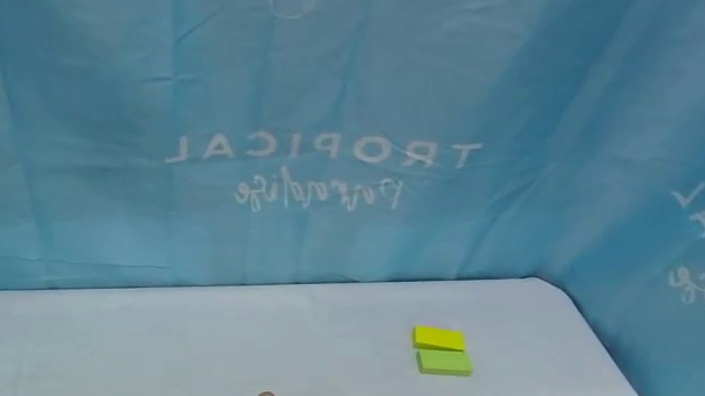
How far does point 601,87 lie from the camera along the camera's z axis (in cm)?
69.7

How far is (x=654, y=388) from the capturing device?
2.426 ft

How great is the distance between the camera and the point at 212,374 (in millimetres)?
611

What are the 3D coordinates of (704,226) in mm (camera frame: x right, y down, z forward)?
(352, 38, 668)

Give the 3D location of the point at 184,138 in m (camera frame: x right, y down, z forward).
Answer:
(-0.189, -0.076, 0.600)

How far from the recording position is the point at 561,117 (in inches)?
27.83

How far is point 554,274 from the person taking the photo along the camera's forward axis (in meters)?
0.879

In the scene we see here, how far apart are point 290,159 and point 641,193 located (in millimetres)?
422

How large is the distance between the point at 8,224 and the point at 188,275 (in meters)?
0.247

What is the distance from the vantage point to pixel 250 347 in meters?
0.656

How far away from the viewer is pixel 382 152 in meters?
0.686

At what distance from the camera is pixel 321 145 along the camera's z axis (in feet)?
2.226

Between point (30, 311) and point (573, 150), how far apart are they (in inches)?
28.43

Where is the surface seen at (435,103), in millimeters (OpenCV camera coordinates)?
(84, -112, 650)

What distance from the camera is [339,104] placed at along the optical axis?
0.651 metres
